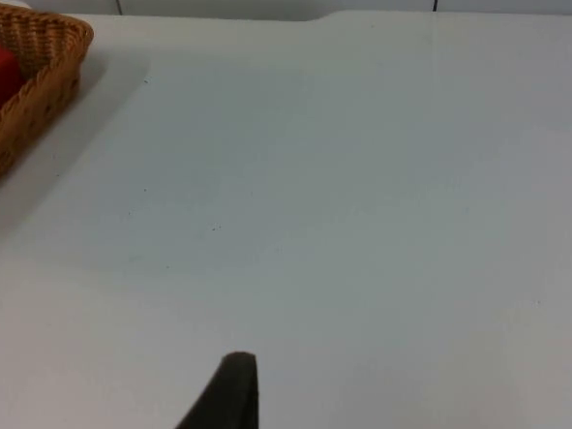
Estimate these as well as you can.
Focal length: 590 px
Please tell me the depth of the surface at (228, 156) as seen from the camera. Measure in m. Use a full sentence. The estimated depth of the surface at (228, 156) from the camera is 0.570 m.
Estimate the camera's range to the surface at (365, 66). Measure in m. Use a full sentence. From the lens, the surface at (365, 66) is about 0.658 m away.
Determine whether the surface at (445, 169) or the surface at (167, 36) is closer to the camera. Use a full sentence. Depth-wise, of the surface at (445, 169) and the surface at (167, 36), the nearer is the surface at (445, 169).
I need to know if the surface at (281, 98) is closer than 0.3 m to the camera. No
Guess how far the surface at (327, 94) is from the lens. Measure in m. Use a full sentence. In this image, the depth of the surface at (327, 94) is roughly 0.628 m.
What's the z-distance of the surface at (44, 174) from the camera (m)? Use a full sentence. The surface at (44, 174) has a depth from the camera of 0.561 m.
